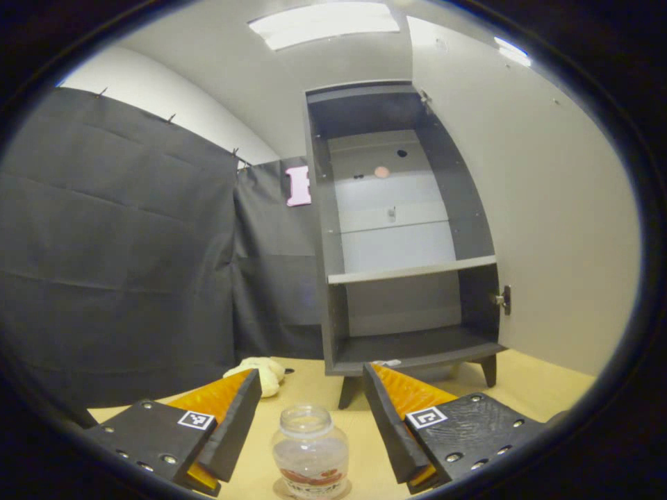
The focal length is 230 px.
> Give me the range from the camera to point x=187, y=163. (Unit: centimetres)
106 cm
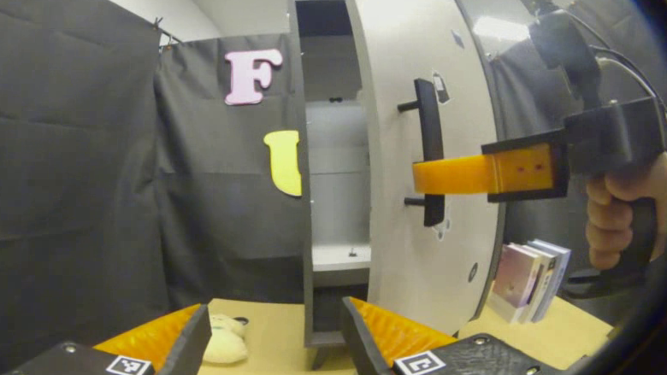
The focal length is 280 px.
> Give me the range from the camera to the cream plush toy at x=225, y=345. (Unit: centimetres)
50 cm
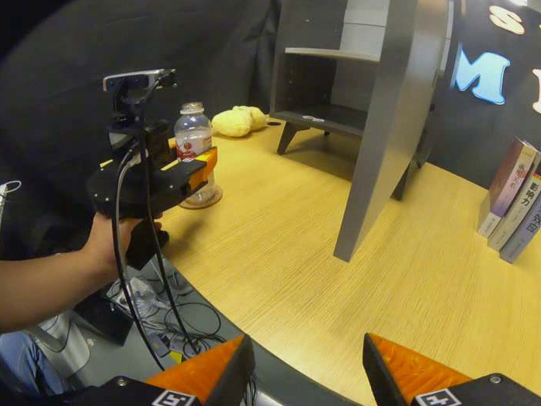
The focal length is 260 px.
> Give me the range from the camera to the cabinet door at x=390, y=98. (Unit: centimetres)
11 cm
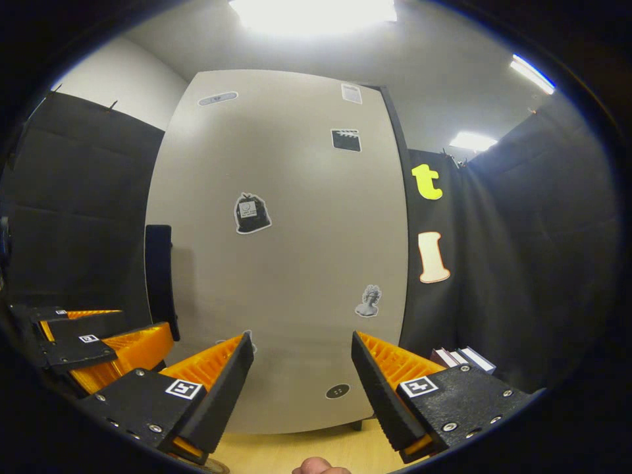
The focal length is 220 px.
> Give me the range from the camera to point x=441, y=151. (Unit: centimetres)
115 cm
